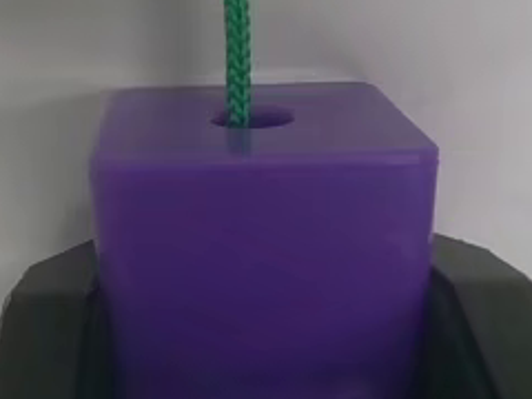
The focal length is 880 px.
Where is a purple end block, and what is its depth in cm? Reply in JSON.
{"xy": [267, 249], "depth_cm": 7.4}
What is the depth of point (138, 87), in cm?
10.3
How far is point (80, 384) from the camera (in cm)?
6.7
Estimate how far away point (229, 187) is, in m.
0.072
